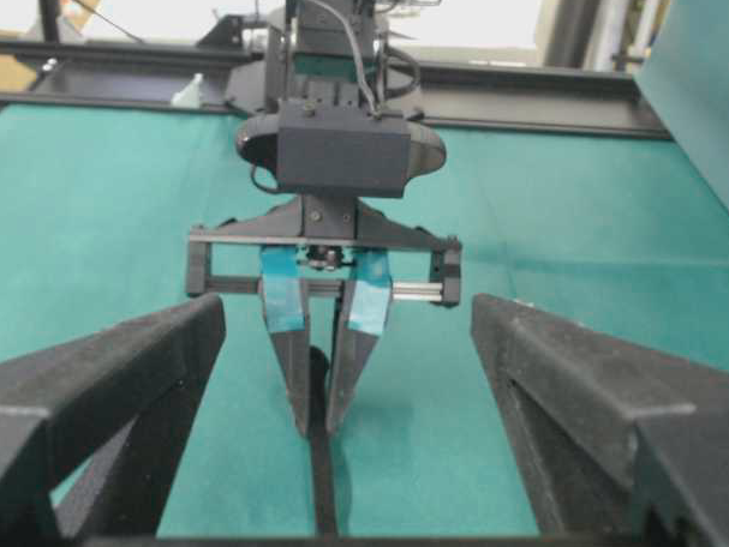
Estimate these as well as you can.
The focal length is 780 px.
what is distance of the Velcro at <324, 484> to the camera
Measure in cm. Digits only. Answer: 40.0
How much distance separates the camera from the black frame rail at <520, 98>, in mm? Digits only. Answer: 894
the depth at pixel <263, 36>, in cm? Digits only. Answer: 94.0
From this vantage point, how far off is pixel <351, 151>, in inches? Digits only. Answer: 12.8
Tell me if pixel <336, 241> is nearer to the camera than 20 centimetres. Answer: nope
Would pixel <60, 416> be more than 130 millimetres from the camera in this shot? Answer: nope
